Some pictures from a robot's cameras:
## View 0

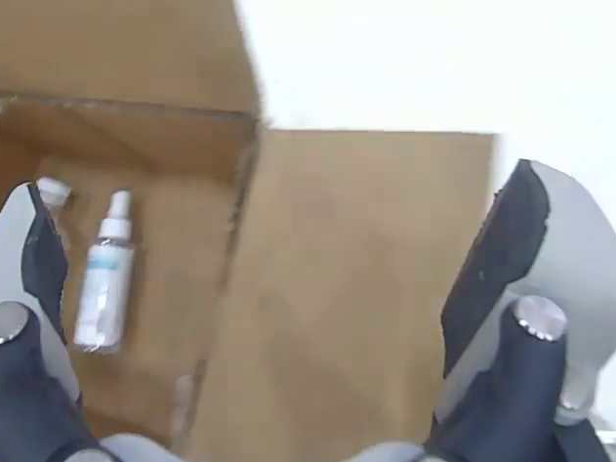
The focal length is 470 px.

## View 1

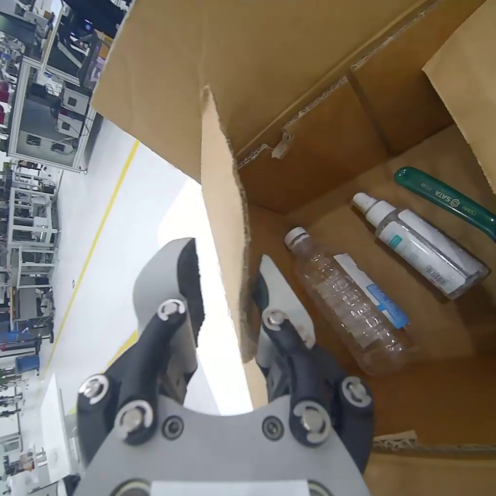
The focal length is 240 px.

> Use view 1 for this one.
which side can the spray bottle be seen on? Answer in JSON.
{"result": "right"}
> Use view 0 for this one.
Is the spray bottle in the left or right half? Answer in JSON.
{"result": "left"}
